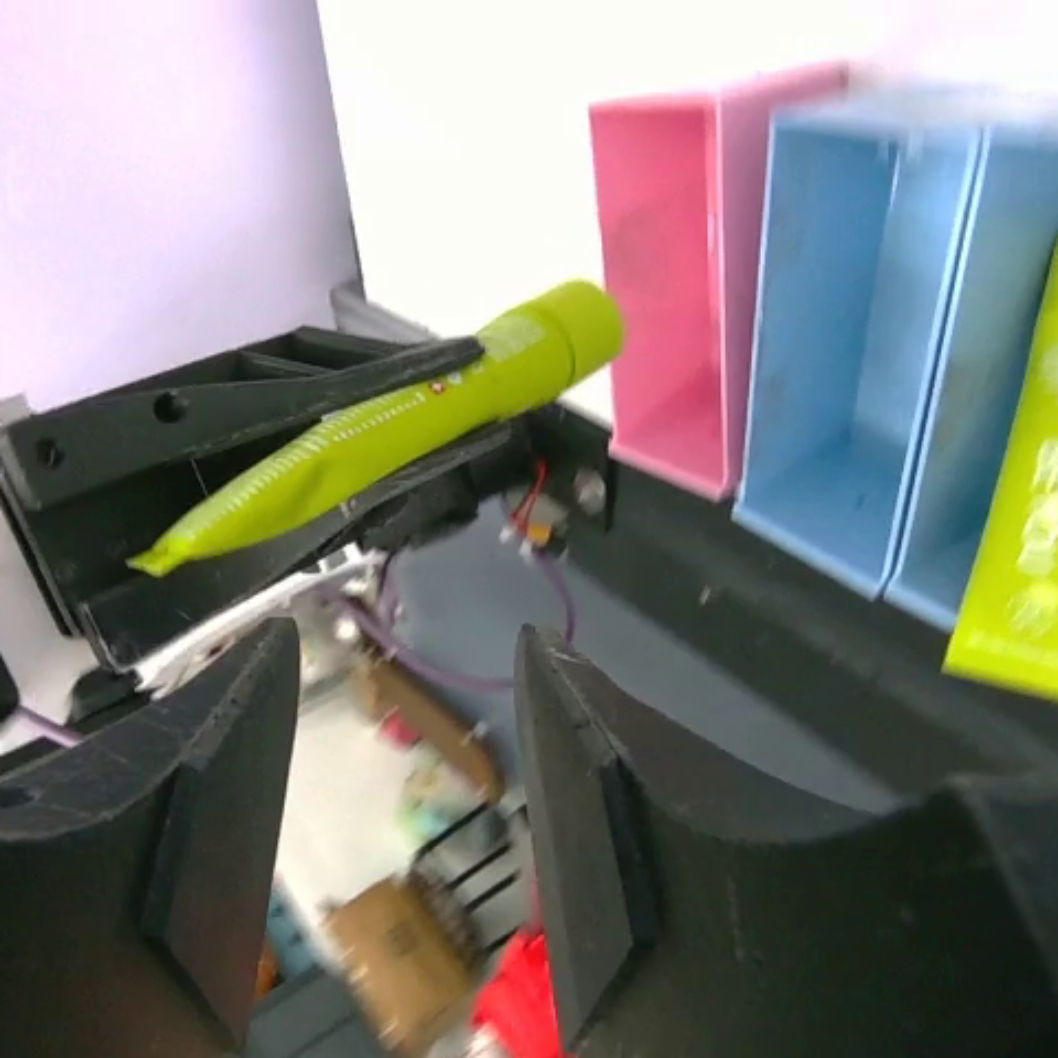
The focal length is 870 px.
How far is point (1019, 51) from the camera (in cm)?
28.9
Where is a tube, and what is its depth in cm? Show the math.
Location: (560, 336)
Endpoints: (154, 574), (615, 306)
Span in the image = √((615 − 154)² + (574 − 306)²) = 533 px
True span ≈ 14.9 cm
Distance from the camera = focal length × true span / span in the image = 870 × 14.9 / 533 = 24.3 cm
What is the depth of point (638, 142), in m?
0.385
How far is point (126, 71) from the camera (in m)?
0.668
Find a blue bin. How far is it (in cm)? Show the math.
Location: (873, 177)
Endpoints: (789, 549), (888, 97)
Span in the image = √((888 − 789)² + (549 − 97)²) = 463 px
True span ≈ 17.2 cm
Distance from the camera = focal length × true span / span in the image = 870 × 17.2 / 463 = 32.3 cm
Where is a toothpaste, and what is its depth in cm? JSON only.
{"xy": [1039, 596], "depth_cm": 28.3}
